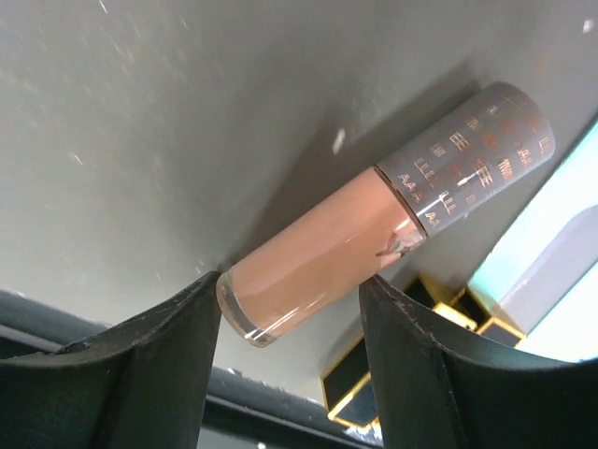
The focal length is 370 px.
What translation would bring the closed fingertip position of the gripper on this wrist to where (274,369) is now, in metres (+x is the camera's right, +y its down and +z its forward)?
(-0.008, 0.048, 0.028)

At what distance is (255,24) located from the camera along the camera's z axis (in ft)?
0.368

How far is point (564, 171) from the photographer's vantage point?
0.472 feet

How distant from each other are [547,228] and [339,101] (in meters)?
0.106

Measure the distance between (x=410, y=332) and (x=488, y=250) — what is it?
92 mm

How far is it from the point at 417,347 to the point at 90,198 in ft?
0.393

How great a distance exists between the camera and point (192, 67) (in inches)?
4.56

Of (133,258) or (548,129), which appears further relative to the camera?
(133,258)

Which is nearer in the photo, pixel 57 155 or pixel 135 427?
pixel 135 427

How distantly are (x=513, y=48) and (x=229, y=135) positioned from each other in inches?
3.96

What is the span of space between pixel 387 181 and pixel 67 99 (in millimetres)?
107

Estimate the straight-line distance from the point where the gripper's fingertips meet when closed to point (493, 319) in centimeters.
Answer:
8.6

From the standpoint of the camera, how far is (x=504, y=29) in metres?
0.119

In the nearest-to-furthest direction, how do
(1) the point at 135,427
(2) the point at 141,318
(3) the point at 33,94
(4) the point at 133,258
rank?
1. (1) the point at 135,427
2. (2) the point at 141,318
3. (3) the point at 33,94
4. (4) the point at 133,258

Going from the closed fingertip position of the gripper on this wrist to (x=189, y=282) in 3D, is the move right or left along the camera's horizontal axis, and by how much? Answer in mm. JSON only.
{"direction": "left", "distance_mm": 42}

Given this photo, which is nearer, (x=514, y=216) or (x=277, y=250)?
(x=277, y=250)

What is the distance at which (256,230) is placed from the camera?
143 mm

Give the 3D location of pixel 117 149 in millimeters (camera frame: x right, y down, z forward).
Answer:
(-62, -27, 125)

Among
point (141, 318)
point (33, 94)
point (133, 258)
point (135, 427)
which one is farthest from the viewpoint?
point (133, 258)

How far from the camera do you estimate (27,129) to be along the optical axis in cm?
11.9

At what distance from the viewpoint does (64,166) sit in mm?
126

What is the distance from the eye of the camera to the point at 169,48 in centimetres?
11.3

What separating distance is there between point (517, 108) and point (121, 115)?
0.128 meters

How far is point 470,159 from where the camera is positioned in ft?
0.381

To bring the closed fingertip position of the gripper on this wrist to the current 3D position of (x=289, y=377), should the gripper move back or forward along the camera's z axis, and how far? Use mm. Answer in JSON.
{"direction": "forward", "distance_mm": 32}

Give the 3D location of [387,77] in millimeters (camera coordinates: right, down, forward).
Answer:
(30, -51, 123)

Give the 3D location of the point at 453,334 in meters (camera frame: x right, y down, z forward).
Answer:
(0.036, 0.025, 0.084)
